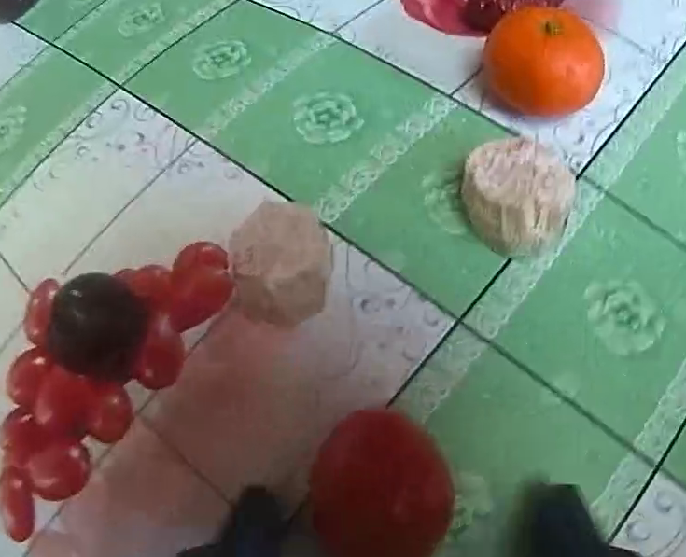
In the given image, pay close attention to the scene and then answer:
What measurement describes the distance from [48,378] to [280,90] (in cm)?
11.0

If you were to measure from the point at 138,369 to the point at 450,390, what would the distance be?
7.8 cm

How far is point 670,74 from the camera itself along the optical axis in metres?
0.17

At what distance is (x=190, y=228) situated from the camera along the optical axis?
0.510ft

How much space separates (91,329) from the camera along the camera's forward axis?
0.12 m

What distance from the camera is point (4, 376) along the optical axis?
14.3 centimetres

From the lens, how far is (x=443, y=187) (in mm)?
153

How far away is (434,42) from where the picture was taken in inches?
7.08

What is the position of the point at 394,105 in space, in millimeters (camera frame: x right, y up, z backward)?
(15, 52, -168)

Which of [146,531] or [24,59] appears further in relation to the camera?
[24,59]

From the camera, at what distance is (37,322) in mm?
149

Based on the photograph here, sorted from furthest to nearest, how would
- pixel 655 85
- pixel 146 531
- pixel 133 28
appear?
pixel 133 28 > pixel 655 85 > pixel 146 531

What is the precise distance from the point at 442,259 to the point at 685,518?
0.290ft

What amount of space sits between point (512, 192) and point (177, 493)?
107mm

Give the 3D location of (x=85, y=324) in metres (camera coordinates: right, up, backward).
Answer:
(-0.060, -0.009, -0.123)

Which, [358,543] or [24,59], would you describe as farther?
[24,59]

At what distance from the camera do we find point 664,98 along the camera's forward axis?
0.16 m

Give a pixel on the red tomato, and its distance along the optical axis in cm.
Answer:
[381, 491], 9.8 cm
